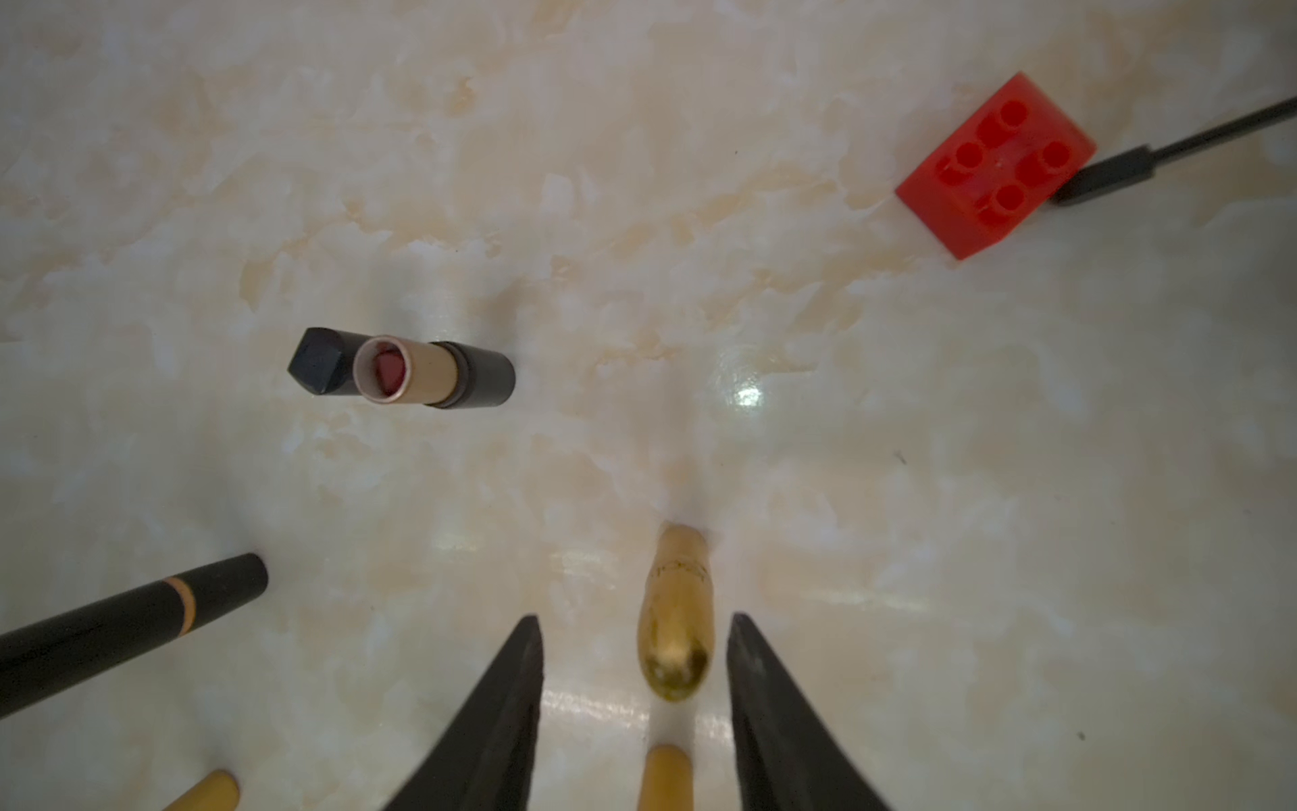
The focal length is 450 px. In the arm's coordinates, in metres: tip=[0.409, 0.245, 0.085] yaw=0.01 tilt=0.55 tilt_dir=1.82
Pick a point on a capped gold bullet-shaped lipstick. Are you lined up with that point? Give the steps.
Capped gold bullet-shaped lipstick: at (676, 617)
Going straight down, the gripper lands at: (640, 633)
Error right in the picture ≈ 0.008 m
Error up in the picture ≈ 0.002 m
Picture right, in the arm's axes = (cos(yaw), sin(yaw)) = (cos(0.01), sin(0.01)) = (1.000, 0.010)
Picture up, in the arm's axes = (-sin(yaw), cos(yaw)) = (-0.010, 1.000)
Move = error right * picture right + error up * picture up = 0.008 * (1.000, 0.010) + 0.002 * (-0.010, 1.000) = (0.008, 0.002) m
New position = tip + move = (0.409, 0.245) + (0.008, 0.002) = (0.417, 0.247) m
Distance to move = sqrt(0.008^2 + 0.002^2) = 0.008 m
Lined up (within 0.02 m)? 0.008 < 0.02, so yes
